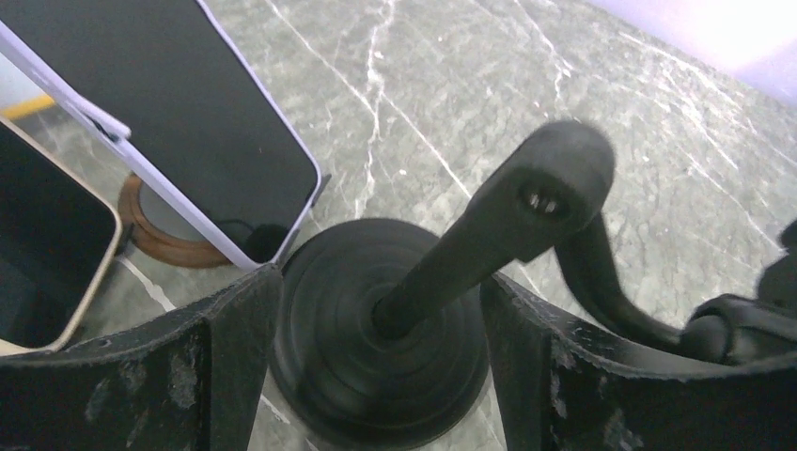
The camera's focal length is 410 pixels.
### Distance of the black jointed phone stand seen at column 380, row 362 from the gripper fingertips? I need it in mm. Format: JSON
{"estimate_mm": 59}

